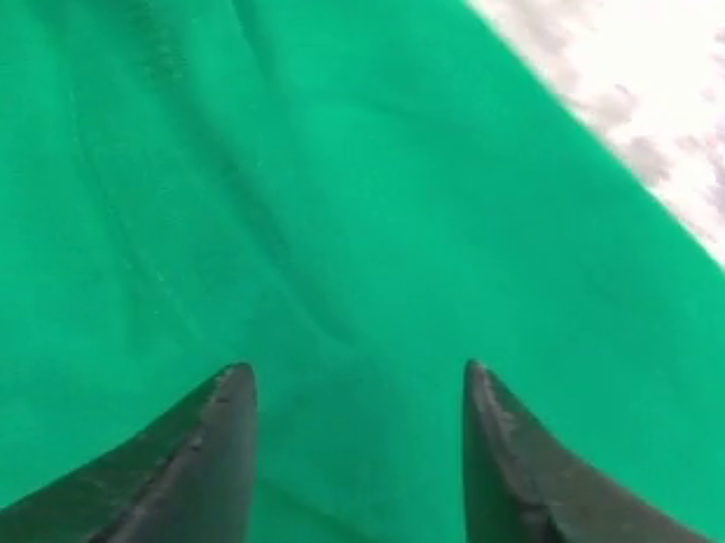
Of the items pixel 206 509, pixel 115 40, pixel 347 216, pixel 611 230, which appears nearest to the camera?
pixel 206 509

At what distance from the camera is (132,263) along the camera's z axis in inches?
7.33

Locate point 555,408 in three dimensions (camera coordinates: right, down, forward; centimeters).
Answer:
(4.7, 3.4, 22.5)

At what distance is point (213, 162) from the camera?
19.0cm

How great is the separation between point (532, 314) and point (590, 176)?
36mm

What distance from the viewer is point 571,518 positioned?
0.279 feet

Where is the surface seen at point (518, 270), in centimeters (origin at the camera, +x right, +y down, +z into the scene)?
(3.7, 0.0, 21.6)

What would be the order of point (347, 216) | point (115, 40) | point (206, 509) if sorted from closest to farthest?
point (206, 509) < point (115, 40) < point (347, 216)

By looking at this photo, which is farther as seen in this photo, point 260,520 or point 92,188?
point 260,520

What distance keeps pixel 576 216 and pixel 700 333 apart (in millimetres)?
50

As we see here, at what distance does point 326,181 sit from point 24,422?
78 millimetres

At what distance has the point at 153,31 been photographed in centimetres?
18.2

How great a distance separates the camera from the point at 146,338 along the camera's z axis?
18.9 centimetres

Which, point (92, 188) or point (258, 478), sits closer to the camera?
point (92, 188)

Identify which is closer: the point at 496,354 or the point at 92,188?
the point at 92,188

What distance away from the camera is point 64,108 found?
0.586 feet

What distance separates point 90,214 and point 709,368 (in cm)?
16.0

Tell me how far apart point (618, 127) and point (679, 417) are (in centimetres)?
7.7

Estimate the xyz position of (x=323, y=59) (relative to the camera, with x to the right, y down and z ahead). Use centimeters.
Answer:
(-0.8, -4.5, 19.4)

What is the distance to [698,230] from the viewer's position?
0.239 meters

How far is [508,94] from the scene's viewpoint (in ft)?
0.686

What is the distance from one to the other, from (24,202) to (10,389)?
0.118 ft

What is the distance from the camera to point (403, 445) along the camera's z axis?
212 millimetres
